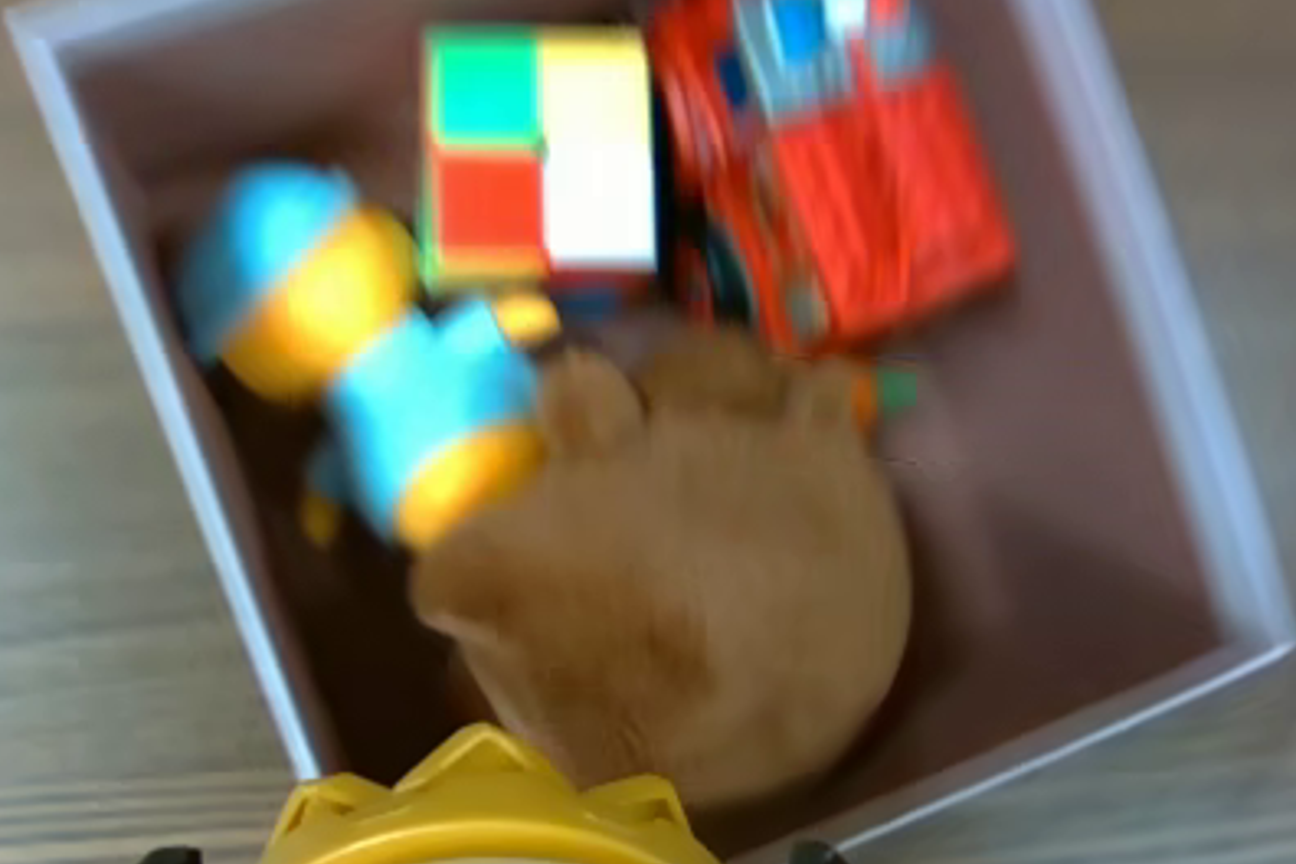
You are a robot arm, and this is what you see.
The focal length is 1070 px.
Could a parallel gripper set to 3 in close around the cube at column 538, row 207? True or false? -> True.
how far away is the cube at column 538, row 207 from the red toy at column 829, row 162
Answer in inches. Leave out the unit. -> 2.7
